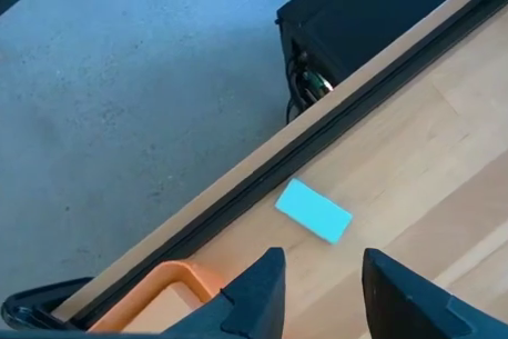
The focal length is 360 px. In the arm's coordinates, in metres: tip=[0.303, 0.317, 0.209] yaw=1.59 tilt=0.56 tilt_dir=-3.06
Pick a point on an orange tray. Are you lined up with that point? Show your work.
Orange tray: pixel (161, 291)
Going straight down, the gripper lands at: (313, 274)
Offset right in the picture: about -0.123 m
Offset up in the picture: about -0.014 m
Picture right, in the arm's axes = (cos(yaw), sin(yaw)) = (cos(1.59), sin(1.59)) = (-0.019, 1.000)
Picture up, in the arm's axes = (-sin(yaw), cos(yaw)) = (-1.000, -0.019)
Move = offset right * picture right + offset up * picture up = -0.123 * (-0.019, 1.000) + (-0.014) * (-1.000, -0.019) = (0.016, -0.123) m
New position = tip + move = (0.303, 0.317) + (0.016, -0.123) = (0.319, 0.194) m
Distance to move = sqrt(0.016^2 + (-0.123)^2) = 0.124 m
Lined up (within 0.02 m)? 0.124 >= 0.02, so no
